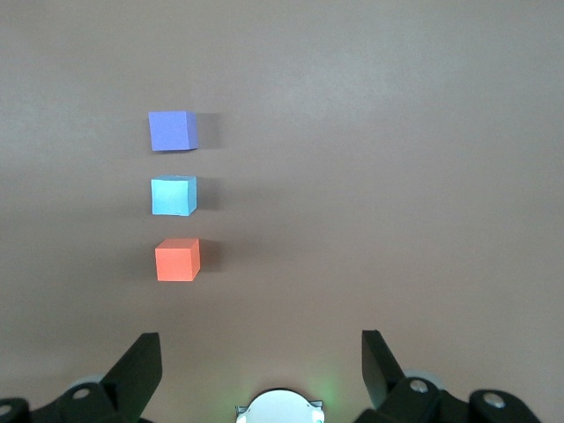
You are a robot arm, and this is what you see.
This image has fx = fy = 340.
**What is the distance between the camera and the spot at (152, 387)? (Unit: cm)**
It's about 14.1cm away.

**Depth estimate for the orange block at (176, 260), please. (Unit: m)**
It's about 0.590m away.

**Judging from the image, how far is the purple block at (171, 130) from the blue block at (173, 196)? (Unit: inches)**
That's roughly 4.1in.

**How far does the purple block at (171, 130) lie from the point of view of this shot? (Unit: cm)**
Maybe 53.8cm.

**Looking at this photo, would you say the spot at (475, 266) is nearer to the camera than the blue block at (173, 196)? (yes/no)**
no

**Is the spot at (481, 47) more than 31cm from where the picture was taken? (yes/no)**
yes

